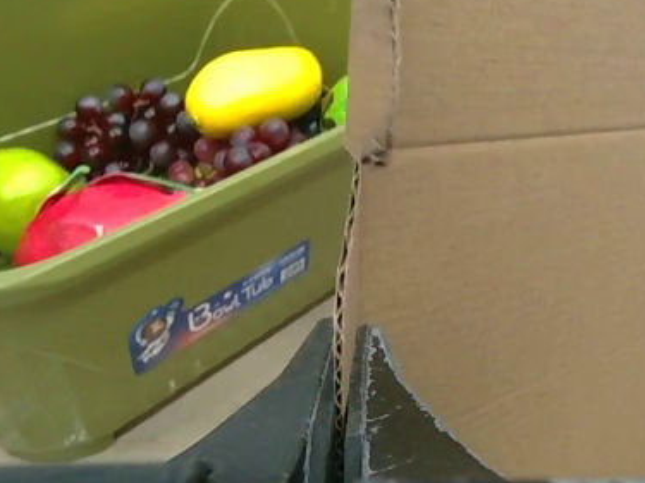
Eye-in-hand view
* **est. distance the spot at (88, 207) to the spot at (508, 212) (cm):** 27.4
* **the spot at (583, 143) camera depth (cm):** 18.2
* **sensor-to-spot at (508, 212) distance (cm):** 17.3
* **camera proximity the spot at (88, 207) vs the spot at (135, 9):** spot at (88, 207)
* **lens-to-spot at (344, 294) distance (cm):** 14.5
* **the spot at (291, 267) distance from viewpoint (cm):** 40.4
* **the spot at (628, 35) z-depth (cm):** 18.1
